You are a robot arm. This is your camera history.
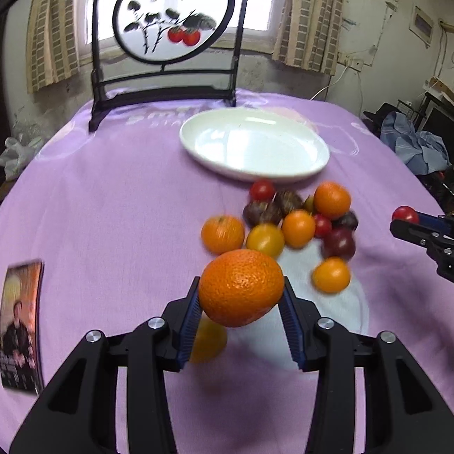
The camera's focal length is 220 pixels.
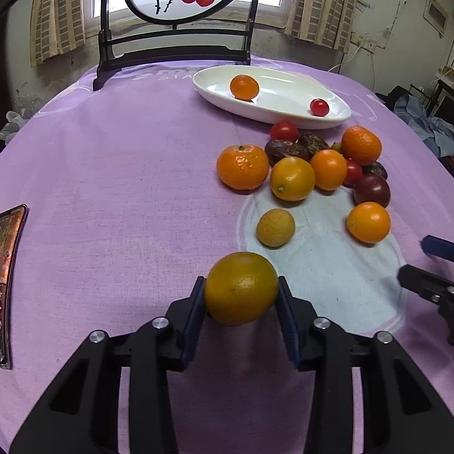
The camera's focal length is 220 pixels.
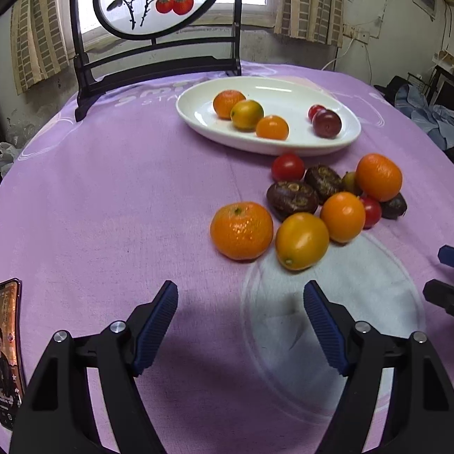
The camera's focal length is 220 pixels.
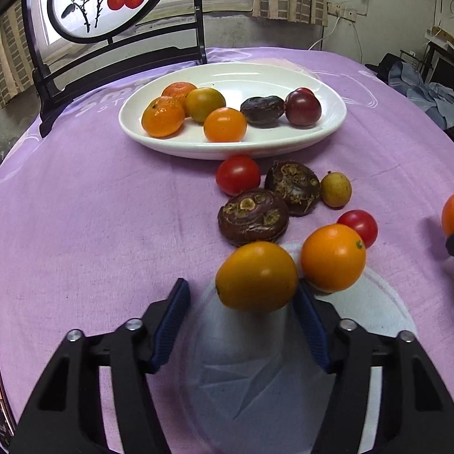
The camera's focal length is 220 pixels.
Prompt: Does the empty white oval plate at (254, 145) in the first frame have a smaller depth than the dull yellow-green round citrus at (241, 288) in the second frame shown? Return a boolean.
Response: false

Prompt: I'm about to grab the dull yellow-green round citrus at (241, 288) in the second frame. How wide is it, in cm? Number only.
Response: 3.6

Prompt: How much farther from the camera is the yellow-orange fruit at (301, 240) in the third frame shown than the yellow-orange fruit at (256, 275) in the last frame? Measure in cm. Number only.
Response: 3.7

